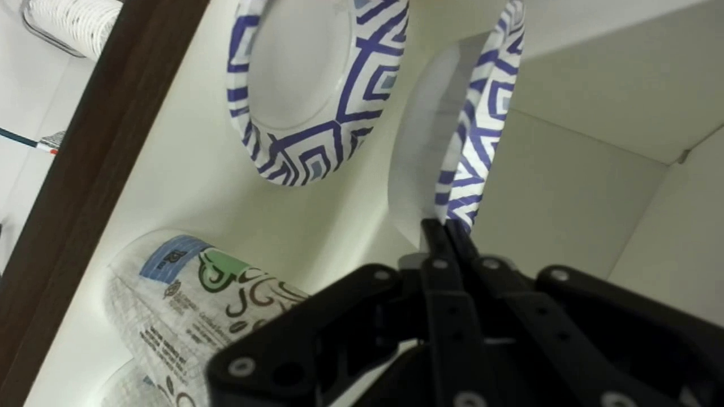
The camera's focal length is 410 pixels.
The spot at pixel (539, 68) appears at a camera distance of 32.4 centimetres.
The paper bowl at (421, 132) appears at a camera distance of 16.9 centimetres.
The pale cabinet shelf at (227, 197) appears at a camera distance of 25.2 centimetres.
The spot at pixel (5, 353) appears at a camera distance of 21.2 centimetres.
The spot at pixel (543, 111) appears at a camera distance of 39.6 centimetres.
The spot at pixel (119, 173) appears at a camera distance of 19.8 centimetres.
